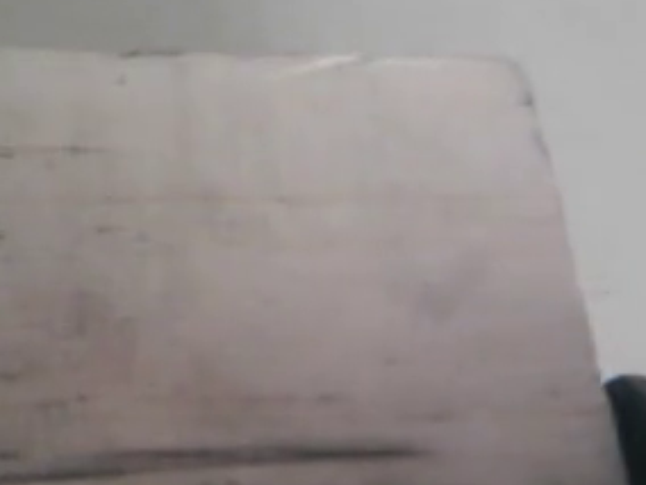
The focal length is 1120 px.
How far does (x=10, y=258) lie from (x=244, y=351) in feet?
0.081

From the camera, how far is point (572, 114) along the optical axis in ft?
0.740

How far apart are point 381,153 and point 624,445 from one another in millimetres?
37

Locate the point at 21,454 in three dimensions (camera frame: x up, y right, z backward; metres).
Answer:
(-0.019, -0.027, -0.101)

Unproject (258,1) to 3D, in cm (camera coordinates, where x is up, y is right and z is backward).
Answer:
(4.9, -1.3, -22.4)

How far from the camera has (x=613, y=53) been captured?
9.16 inches

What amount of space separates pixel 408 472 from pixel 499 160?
0.035 metres

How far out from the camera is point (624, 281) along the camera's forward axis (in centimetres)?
21.4

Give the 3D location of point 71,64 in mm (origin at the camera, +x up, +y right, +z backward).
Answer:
(19, -27, -119)

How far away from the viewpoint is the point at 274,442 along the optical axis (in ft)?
0.345

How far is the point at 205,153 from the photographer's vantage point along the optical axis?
11.7 cm

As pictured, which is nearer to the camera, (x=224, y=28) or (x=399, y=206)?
(x=399, y=206)

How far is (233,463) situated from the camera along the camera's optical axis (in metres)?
0.104

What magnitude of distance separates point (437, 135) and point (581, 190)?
4.08 inches

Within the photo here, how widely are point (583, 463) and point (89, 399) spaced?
4.6 cm

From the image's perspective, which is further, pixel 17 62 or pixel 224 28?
pixel 224 28

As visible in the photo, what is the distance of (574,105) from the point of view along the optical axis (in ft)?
0.742

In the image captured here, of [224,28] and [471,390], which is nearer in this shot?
[471,390]

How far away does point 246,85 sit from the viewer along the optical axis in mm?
122

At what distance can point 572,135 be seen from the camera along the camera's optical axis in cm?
22.4

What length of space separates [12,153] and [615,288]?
0.431ft
